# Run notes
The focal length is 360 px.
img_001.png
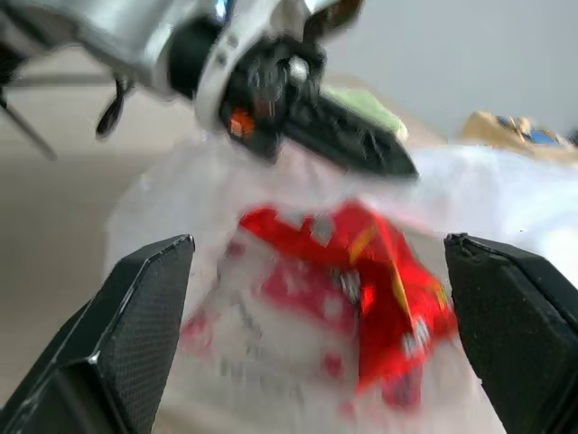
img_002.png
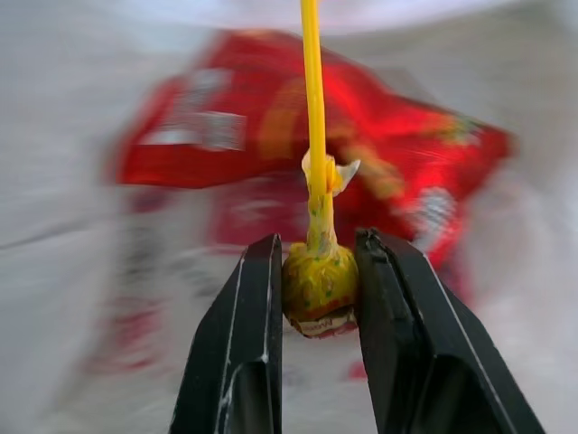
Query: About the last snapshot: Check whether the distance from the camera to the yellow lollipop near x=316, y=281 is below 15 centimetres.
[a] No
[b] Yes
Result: b
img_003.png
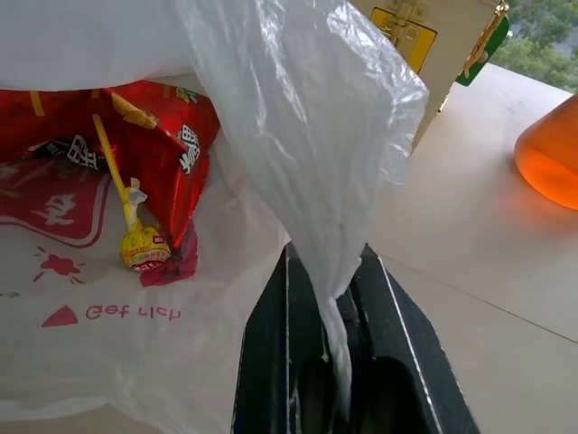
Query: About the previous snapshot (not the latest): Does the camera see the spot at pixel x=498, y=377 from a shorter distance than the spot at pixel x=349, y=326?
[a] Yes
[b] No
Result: a
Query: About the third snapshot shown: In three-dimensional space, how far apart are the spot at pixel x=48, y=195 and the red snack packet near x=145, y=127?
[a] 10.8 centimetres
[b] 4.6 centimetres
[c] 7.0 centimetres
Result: c
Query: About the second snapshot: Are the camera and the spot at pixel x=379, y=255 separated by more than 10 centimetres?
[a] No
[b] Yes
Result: a
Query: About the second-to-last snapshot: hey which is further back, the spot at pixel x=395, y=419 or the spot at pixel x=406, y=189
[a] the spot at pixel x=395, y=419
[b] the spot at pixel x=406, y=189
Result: b
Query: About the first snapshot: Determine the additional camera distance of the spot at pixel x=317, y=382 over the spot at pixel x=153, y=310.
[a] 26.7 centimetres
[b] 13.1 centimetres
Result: b
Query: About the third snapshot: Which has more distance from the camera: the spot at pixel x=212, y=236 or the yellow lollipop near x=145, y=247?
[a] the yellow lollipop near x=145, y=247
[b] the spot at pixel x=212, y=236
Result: b
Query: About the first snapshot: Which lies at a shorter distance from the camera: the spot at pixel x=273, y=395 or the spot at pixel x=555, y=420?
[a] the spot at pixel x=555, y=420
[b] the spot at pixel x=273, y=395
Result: a
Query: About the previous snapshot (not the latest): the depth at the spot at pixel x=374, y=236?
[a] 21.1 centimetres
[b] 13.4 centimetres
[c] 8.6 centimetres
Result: c
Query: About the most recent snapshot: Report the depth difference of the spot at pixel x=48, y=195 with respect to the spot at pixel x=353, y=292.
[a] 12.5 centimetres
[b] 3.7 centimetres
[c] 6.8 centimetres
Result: a
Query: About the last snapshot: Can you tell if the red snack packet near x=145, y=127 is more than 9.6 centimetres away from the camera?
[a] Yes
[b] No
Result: a
